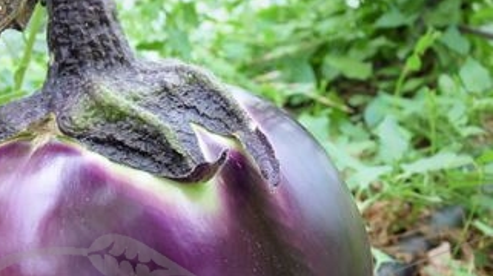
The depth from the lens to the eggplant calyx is 36.0 centimetres.
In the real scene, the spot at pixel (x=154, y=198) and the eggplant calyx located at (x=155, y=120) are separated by 2.5 centimetres, point to point.
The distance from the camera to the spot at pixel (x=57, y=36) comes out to 39.1 centimetres.
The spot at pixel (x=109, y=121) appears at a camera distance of 36.6 centimetres.
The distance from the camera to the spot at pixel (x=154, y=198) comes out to 34.7 centimetres.
